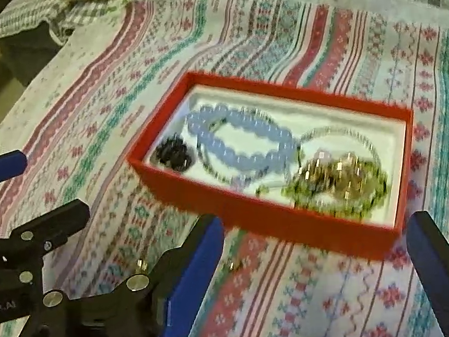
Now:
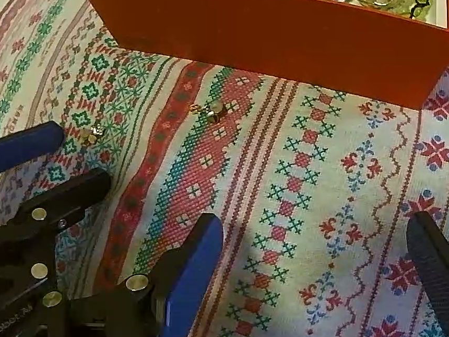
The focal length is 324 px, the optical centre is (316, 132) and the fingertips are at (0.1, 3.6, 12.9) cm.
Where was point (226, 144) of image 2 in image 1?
[243, 289]
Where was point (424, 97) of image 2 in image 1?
[386, 253]
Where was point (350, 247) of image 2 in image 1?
out of view
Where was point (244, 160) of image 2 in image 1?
[255, 300]
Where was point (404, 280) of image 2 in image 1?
out of view
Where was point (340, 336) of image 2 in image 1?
out of view
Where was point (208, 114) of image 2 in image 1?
[229, 267]
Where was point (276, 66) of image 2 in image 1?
[277, 235]
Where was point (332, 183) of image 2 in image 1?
[316, 317]
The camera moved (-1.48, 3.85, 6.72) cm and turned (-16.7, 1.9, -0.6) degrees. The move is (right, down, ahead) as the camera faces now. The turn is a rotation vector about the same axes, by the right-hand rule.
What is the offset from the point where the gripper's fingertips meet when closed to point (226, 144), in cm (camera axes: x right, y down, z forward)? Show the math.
In image 1: (243, 289)
Lens distortion: too large to triangulate
Estimated depth ≈ 14.6 cm
Right of the camera ≈ -4.2 cm
Down from the camera ≈ 0.6 cm
From the fingertips = (right, down, depth) − fingertips = (-4.2, 0.6, 14.6) − (0.1, 3.6, 12.9) = (-4.3, -3.0, 1.7) cm
Between the fingers? no
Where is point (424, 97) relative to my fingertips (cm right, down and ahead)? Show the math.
In image 1: (386, 253)
Lens distortion: too large to triangulate
Estimated depth ≈ 14.6 cm
Right of the camera ≈ 5.1 cm
Down from the camera ≈ -1.6 cm
From the fingertips = (right, down, depth) − fingertips = (5.1, -1.6, 14.6) − (0.1, 3.6, 12.9) = (5.0, -5.2, 1.7) cm
Between the fingers? no
